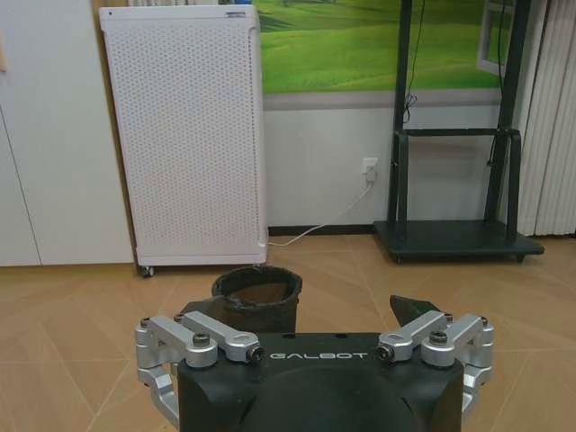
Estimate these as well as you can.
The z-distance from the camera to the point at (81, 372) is 0.99 m.
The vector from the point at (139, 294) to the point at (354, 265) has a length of 0.94 m.
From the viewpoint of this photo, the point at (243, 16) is 1.24 m away.
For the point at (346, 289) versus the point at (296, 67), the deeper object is the point at (296, 67).
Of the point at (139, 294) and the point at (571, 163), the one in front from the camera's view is the point at (139, 294).
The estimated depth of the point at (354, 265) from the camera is 1.65 m.
